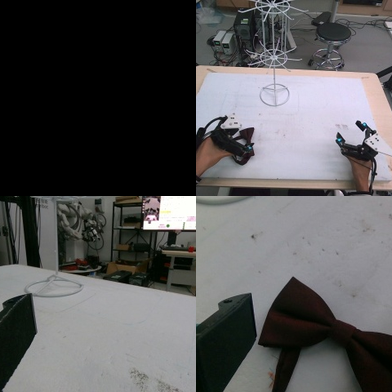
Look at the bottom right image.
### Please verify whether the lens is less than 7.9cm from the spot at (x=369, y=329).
No.

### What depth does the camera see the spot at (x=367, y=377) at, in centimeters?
Its depth is about 11.9cm.

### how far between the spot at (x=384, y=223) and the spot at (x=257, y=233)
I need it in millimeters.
Looks like 132mm.

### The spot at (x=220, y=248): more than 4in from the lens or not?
Yes.

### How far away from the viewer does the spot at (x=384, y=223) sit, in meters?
Approximately 0.184m.

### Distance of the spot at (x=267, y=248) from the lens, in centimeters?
It's roughly 19.8cm from the lens.

